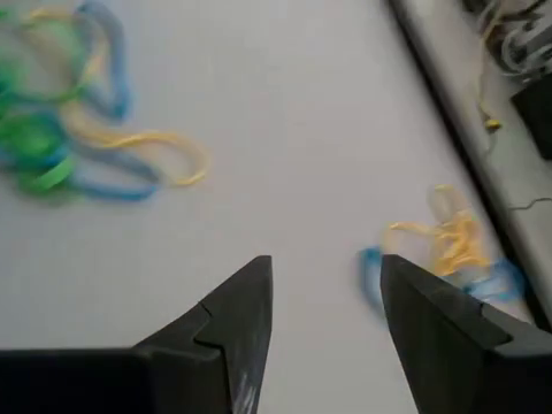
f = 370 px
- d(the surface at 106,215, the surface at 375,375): 19 centimetres
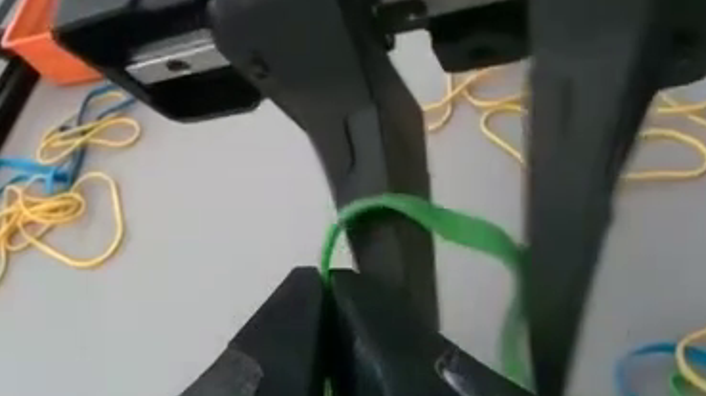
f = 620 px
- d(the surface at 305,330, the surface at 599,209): 5 centimetres
